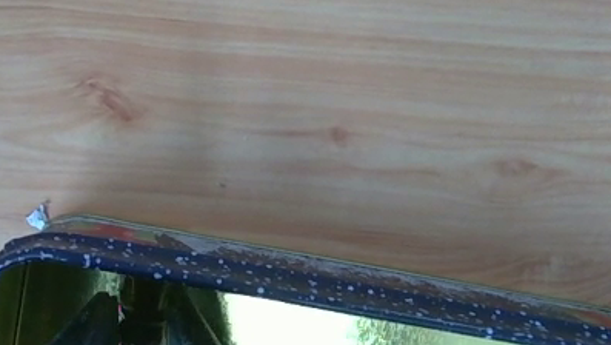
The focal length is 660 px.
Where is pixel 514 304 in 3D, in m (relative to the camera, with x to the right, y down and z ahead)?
(0.042, 0.028, 0.147)

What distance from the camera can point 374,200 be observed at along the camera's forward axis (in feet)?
0.564

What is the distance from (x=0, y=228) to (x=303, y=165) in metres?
0.077

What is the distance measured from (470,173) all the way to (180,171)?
0.235 ft

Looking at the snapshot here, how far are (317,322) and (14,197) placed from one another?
0.081 m

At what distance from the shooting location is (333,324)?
0.165 metres

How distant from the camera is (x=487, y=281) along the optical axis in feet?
0.585

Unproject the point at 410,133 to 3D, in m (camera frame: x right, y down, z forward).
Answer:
(0.025, -0.009, 0.172)

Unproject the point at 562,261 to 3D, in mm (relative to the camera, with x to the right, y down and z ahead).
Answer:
(63, 23, 182)

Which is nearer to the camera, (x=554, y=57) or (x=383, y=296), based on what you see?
(x=383, y=296)

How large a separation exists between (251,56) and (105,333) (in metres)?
0.080

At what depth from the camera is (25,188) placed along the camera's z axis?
0.155 meters

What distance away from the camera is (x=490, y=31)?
0.175m

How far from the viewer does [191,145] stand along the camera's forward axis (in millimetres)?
162

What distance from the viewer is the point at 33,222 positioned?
156mm

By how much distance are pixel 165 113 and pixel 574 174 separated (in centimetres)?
10.3

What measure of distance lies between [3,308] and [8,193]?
48mm

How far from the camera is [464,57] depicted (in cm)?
17.4

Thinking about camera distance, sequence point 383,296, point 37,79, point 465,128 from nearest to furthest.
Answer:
point 383,296
point 37,79
point 465,128

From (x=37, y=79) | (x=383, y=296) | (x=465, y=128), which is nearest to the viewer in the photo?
(x=383, y=296)

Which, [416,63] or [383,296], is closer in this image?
[383,296]

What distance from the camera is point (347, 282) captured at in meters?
0.126
